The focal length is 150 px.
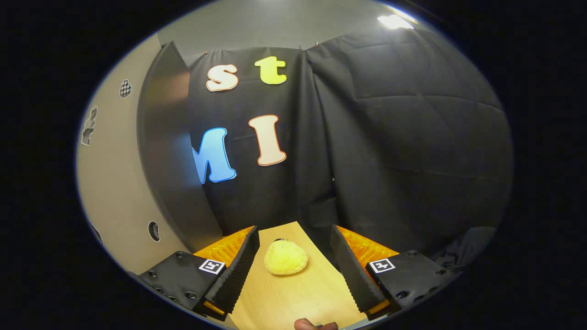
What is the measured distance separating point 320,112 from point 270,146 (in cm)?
36.4

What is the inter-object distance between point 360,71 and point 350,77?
69 millimetres

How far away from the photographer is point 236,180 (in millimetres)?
718

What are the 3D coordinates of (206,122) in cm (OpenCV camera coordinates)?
(-43.8, -26.0, 60.4)

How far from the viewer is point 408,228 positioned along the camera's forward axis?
506mm

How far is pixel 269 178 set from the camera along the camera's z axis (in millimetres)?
802

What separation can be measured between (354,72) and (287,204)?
3.111ft

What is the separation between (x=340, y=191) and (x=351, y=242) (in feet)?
2.313

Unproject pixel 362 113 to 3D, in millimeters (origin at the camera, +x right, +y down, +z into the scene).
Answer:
(323, -294, 598)

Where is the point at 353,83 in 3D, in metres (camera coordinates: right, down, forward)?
(0.301, -0.491, 0.581)

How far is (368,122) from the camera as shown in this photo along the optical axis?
58.7cm

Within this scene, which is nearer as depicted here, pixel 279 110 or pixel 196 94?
pixel 196 94

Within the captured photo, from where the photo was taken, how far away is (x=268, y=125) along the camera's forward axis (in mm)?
763

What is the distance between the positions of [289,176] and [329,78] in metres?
0.701

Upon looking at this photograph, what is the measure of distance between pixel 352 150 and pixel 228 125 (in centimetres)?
64.4

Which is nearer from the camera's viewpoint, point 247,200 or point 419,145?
point 419,145

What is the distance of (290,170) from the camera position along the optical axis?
0.857 meters

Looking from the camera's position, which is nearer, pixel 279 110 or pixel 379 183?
pixel 379 183

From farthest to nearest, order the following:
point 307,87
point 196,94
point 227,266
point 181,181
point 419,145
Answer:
point 307,87 > point 196,94 > point 419,145 > point 181,181 > point 227,266

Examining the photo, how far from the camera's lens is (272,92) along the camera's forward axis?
0.753 metres

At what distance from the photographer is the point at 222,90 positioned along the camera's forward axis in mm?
619

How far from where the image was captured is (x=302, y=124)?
806 mm

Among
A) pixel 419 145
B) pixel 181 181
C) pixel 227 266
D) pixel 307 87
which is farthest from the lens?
pixel 307 87
